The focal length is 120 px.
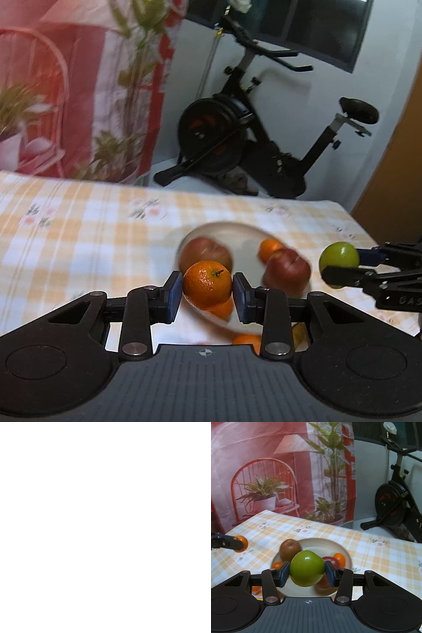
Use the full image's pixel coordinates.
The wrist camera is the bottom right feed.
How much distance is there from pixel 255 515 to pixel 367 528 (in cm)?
115.8

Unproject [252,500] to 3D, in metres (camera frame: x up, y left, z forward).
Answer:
(0.169, 0.380, 0.640)

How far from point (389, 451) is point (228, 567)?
1.823 meters

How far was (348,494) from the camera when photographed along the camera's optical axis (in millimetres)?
932

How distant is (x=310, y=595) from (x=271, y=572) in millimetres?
166

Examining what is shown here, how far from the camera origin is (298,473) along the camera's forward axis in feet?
2.302

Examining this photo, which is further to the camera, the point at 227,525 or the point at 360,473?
the point at 360,473

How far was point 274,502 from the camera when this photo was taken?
71.3 cm

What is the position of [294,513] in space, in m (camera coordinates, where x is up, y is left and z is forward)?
(0.093, 0.148, 0.817)

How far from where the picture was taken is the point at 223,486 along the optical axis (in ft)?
1.686

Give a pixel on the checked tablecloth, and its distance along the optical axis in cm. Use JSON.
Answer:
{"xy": [386, 560], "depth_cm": 28.9}

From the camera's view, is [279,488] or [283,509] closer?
[279,488]

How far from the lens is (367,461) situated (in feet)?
3.804

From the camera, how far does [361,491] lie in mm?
1316

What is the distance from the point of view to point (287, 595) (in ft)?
0.661

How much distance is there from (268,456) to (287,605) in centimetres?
73.0

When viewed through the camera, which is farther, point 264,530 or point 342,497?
point 342,497

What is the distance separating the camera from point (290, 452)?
2.010ft

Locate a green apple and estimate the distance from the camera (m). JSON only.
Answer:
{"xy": [307, 568], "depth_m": 0.119}

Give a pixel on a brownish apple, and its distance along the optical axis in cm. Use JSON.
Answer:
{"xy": [290, 550], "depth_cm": 27.2}
